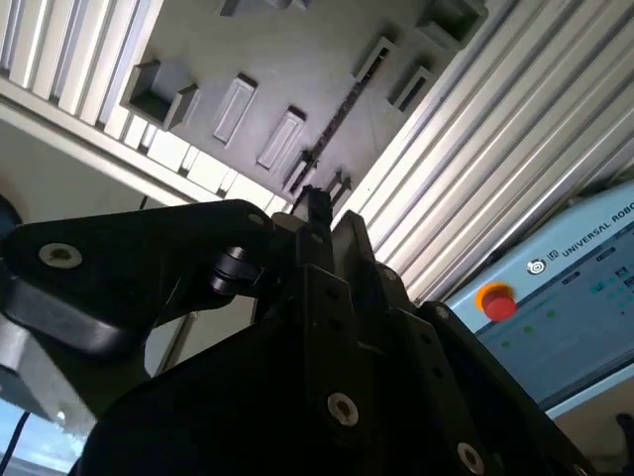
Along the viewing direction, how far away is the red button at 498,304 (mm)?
Estimated at 367 millimeters.
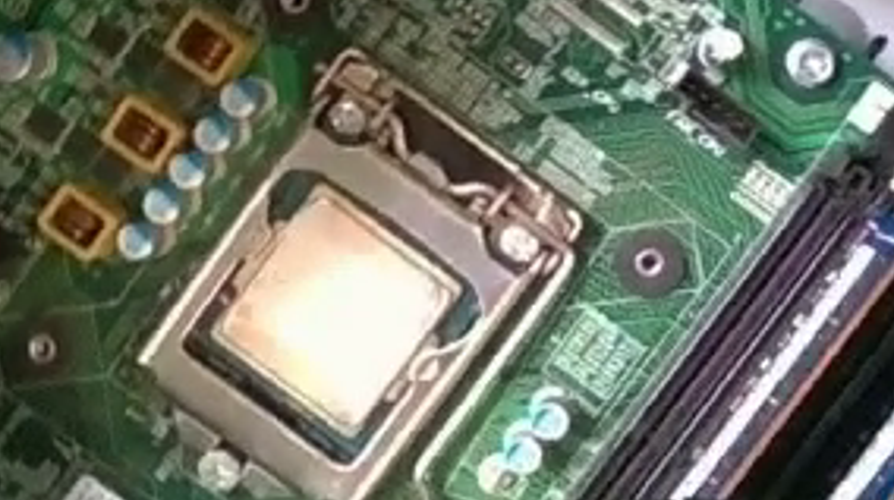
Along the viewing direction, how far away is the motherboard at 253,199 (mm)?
Estimated at 210 millimeters.
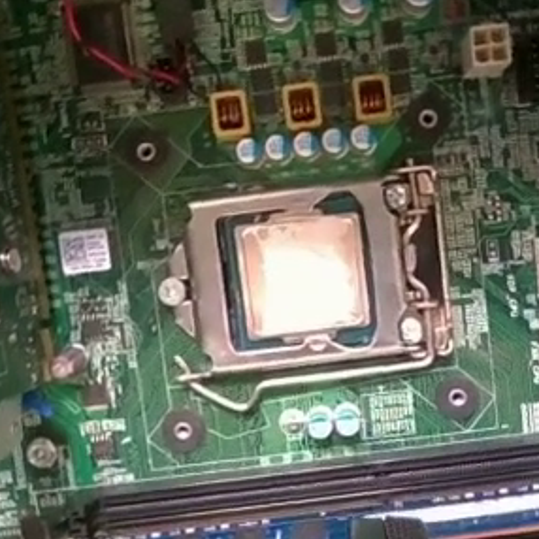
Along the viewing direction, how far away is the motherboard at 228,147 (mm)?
Estimated at 197 millimeters.
